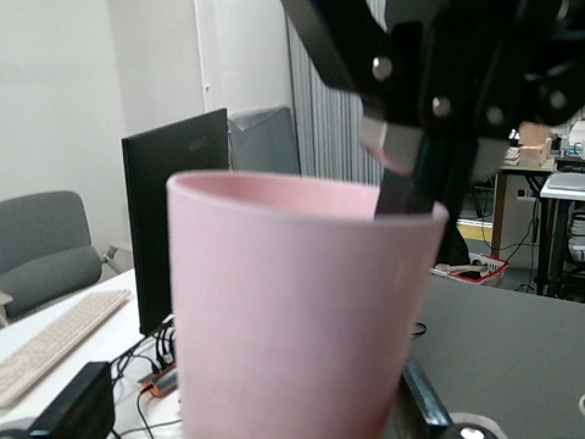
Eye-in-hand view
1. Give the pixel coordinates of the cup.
(x=291, y=316)
